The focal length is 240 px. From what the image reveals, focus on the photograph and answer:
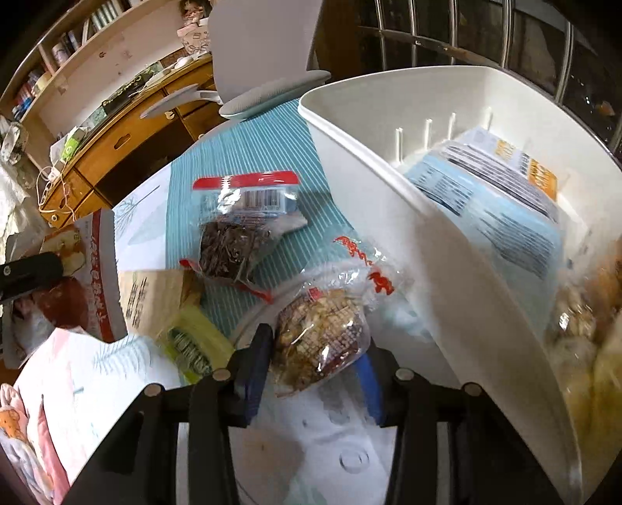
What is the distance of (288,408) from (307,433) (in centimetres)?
2.0

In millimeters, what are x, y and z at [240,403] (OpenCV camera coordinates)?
(-23, 44, 66)

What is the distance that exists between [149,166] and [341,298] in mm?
1559

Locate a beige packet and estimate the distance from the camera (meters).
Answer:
[151,295], 0.167 meters

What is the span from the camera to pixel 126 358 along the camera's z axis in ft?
0.528

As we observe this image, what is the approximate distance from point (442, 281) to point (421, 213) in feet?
0.097

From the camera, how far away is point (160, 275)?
6.81 inches

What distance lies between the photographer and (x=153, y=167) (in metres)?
1.124

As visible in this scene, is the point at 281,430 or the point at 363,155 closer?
the point at 363,155

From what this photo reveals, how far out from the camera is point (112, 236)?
0.366 ft

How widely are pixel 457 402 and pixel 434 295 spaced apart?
49mm

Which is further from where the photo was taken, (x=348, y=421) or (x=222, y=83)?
(x=222, y=83)

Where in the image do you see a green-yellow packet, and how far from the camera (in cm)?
(194, 342), 13.0 cm

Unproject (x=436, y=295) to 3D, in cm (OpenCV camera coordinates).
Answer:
(5.4, 1.2, 9.3)

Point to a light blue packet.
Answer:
(501, 217)

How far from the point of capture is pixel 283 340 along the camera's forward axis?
106mm

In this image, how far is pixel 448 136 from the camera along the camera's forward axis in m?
0.189

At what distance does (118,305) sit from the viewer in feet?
0.328

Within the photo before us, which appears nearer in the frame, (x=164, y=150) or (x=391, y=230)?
(x=391, y=230)

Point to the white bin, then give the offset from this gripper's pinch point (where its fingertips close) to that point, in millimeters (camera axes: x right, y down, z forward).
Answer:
(392,202), offset (29, -61, -45)

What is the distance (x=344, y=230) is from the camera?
17.3 centimetres
